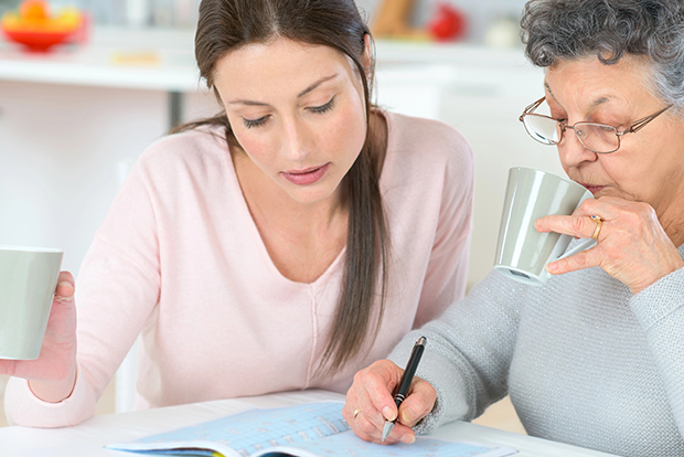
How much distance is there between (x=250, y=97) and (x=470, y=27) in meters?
3.95

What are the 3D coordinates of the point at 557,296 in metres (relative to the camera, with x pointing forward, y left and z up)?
(1.26, -0.28, -0.09)

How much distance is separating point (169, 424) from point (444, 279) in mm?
602

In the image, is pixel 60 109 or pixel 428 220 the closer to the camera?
pixel 428 220

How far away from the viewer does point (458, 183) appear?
1.56 metres

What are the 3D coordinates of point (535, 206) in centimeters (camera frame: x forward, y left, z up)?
(98, -19, 2)

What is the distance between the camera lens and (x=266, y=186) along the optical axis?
1448 mm

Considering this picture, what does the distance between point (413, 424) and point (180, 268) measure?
46cm

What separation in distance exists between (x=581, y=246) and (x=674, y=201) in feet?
0.73

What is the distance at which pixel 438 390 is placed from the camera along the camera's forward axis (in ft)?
3.81

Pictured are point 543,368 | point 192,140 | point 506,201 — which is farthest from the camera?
point 192,140

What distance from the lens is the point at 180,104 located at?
299 centimetres

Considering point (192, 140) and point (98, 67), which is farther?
point (98, 67)

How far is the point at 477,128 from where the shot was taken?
2086 mm

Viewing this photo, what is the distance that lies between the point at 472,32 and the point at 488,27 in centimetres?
9

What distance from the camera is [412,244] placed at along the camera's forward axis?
150cm

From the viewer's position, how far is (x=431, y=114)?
105 inches

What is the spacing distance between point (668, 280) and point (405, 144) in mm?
611

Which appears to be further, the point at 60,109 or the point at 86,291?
the point at 60,109

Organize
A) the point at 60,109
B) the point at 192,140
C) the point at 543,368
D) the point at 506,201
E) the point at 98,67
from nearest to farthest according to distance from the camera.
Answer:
the point at 506,201
the point at 543,368
the point at 192,140
the point at 98,67
the point at 60,109

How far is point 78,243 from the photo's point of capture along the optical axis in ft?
11.9

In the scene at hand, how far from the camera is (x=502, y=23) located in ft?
15.4

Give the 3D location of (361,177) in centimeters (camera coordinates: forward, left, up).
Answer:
(147, -3, 8)
